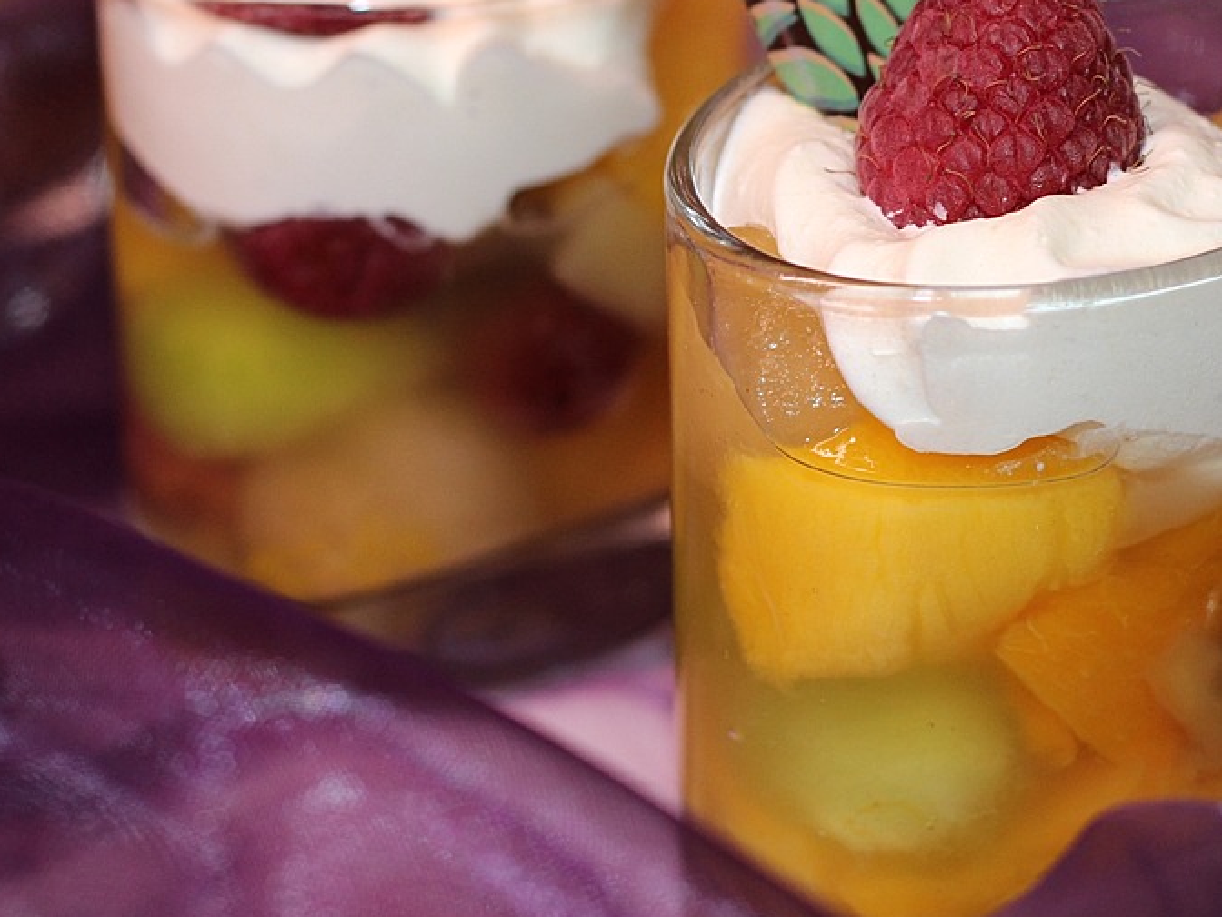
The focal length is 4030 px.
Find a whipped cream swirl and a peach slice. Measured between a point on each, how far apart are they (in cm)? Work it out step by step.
Whipped cream swirl: at (1091, 348), depth ≈ 35.1 cm
Peach slice: at (901, 548), depth ≈ 35.8 cm
Difference across the image ≈ 2.4 cm
Depth difference = 35.8 - 35.1 = 0.7 cm
Distance = √(difference across the image² + depth difference²) = √(2.4² + 0.7²) = 2.5 cm
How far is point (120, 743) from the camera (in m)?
0.38
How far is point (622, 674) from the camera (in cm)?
45.2
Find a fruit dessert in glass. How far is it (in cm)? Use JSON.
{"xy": [1024, 403], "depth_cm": 35.2}
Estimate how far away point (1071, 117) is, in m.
0.37
